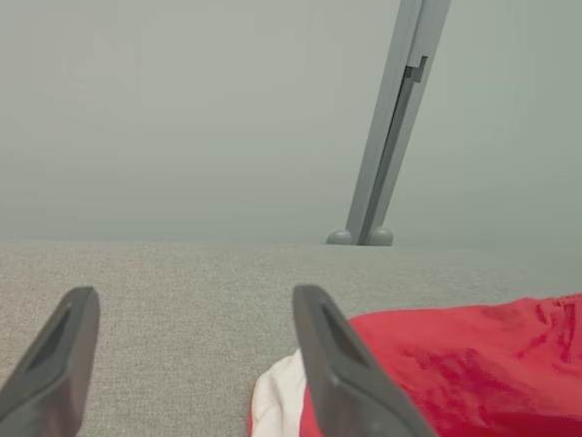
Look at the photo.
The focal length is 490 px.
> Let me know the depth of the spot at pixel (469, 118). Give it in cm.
That's 78.4 centimetres.
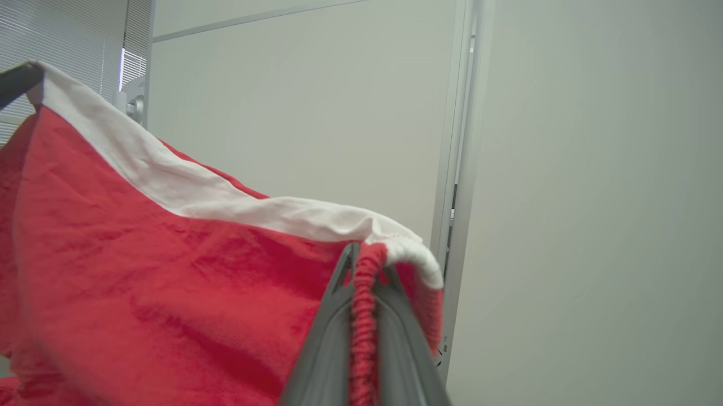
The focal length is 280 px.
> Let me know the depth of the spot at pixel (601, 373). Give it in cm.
That's 48.3 centimetres.
